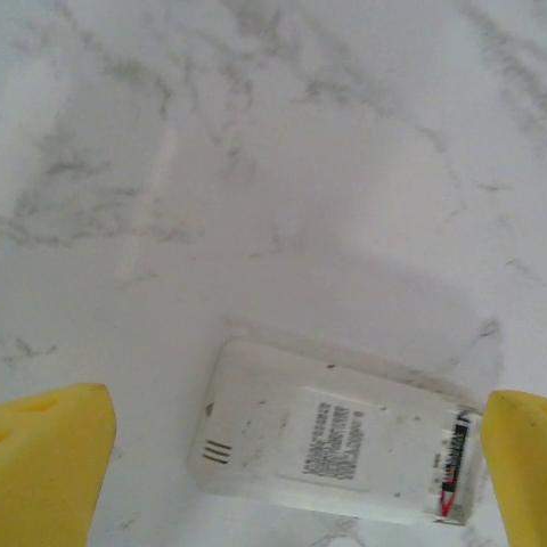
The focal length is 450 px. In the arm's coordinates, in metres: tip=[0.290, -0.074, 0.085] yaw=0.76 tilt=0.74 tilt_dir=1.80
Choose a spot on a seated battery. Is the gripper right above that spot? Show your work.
Seated battery: at (450, 467)
Spot straight below the gripper: (216, 372)
Error right in the image ≈ 0.100 m
Error up in the image ≈ -0.043 m
Image right, in the arm's axes = (cos(yaw), sin(yaw)) = (cos(0.76), sin(0.76)) = (0.725, 0.689)
Image up, in the arm's axes = (-sin(yaw), cos(yaw)) = (-0.689, 0.725)
Move = error right × image right + error up × image up = 0.100 × (0.725, 0.689) + (-0.043) × (-0.689, 0.725) = (0.102, 0.038) m
Target = tip + move = (0.290, -0.074) + (0.102, 0.038) = (0.392, -0.036) m
Length of the move = √(0.102² + 0.038²) = 0.109 m
Lined up (within 0.02 m)? 0.109 ≥ 0.02, so no
